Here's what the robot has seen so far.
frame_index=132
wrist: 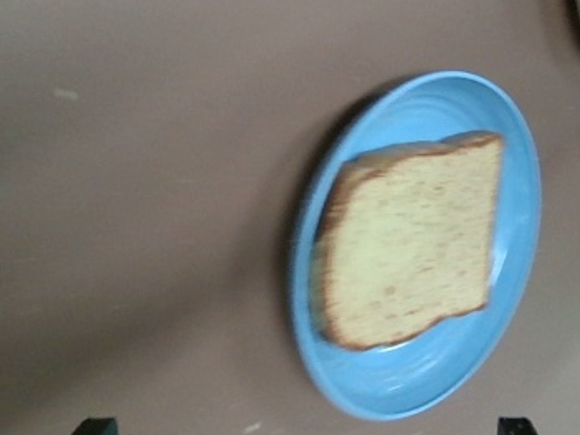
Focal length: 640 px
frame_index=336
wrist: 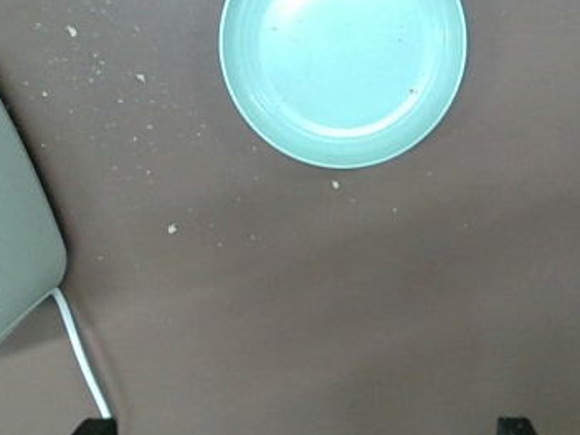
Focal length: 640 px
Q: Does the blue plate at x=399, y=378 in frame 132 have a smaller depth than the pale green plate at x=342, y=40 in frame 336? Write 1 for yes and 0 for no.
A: 1
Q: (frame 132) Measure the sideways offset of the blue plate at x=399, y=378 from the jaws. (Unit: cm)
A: right 3.9
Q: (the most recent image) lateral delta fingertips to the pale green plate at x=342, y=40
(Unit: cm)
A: right 0.3
